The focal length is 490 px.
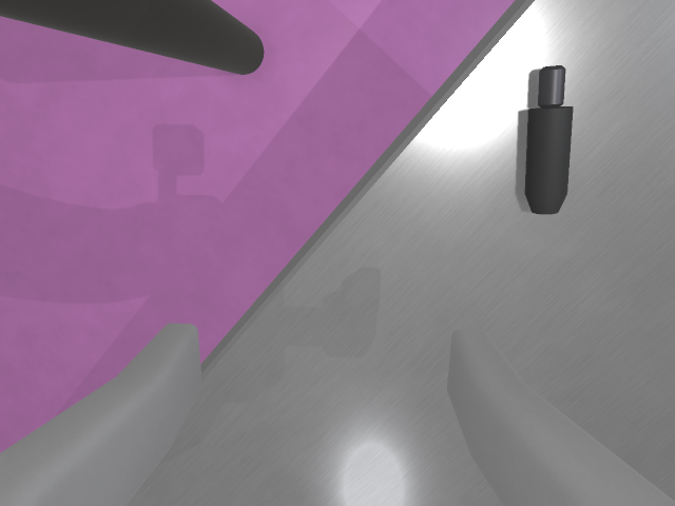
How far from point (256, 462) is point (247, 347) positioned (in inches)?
2.40

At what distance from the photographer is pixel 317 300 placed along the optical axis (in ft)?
0.676

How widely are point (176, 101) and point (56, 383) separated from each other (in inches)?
30.54

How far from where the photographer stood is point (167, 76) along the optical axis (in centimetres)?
100.7

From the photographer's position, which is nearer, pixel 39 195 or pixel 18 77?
pixel 18 77

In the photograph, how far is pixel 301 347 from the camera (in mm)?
213

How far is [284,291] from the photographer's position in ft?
0.673

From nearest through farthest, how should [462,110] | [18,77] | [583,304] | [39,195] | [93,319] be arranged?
[462,110] < [583,304] < [18,77] < [39,195] < [93,319]

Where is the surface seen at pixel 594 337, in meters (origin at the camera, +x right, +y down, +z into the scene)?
(0.110, 0.036, 0.209)

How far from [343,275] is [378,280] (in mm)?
15

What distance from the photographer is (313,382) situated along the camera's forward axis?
0.218 meters

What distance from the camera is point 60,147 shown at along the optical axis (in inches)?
41.54

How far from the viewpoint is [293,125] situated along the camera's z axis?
3.385 ft

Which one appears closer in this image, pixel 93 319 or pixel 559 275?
pixel 559 275

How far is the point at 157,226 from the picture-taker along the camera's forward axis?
3.620ft

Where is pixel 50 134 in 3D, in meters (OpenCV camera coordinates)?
(-0.618, -0.255, 1.048)

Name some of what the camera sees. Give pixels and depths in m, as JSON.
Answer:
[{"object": "plug", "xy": [548, 144], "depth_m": 0.171}]

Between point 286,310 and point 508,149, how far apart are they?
0.110m
